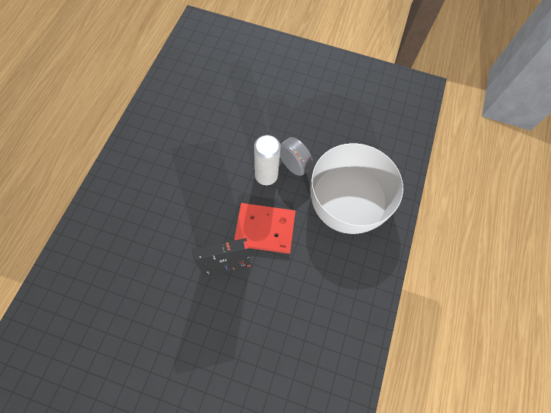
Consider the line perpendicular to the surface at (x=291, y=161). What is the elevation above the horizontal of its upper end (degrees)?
0
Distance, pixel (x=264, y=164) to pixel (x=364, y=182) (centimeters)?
25.1
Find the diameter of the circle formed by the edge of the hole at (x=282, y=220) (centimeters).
1.6
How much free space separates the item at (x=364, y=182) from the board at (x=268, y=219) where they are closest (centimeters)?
4.0
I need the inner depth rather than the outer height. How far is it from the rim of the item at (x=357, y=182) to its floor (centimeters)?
8.3
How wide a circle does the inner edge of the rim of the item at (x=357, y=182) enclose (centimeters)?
18.7
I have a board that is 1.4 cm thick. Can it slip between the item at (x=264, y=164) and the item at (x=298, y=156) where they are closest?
yes
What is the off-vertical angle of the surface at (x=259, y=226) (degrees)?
90
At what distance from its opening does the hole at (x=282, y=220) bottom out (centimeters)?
0.5
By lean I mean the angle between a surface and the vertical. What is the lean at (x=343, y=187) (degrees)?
90
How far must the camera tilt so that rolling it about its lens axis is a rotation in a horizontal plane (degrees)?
23
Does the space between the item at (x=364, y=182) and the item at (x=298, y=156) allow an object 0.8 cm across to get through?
yes
